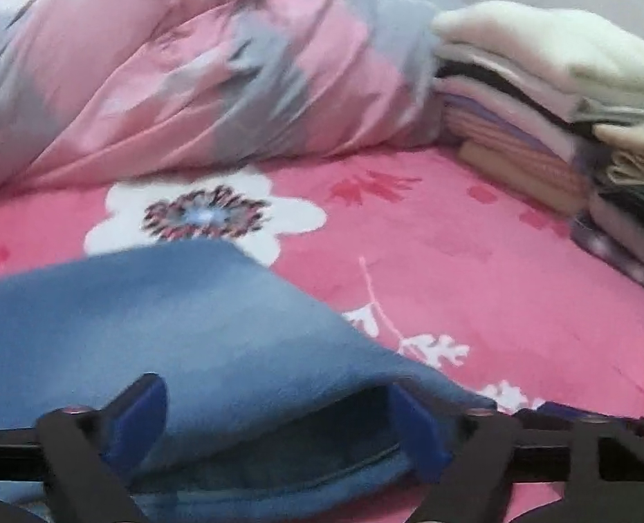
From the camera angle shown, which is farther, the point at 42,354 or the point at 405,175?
the point at 405,175

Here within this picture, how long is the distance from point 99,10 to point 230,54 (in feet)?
0.58

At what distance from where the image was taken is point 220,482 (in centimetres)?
18.4

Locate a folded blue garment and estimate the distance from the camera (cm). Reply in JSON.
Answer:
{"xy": [111, 336], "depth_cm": 25.1}

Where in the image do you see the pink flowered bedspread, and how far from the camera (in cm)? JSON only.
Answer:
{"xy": [519, 253], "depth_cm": 46.7}

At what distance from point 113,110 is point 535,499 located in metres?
0.56

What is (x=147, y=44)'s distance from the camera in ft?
2.07

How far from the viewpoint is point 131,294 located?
0.28 metres

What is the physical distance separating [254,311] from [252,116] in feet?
1.19

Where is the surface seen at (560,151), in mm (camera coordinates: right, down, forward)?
(261, -119, 520)

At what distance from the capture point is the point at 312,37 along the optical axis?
642mm

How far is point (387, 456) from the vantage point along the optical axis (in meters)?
0.21

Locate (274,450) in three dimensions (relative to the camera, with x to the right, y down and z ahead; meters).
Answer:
(-0.018, 0.076, 0.200)

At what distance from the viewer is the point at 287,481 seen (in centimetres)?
19.8

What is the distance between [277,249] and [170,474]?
29.4 cm

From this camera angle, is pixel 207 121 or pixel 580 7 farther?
pixel 580 7

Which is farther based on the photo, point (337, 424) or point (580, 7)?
point (580, 7)

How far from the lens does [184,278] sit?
31.2 cm

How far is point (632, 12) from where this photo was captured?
1.21m
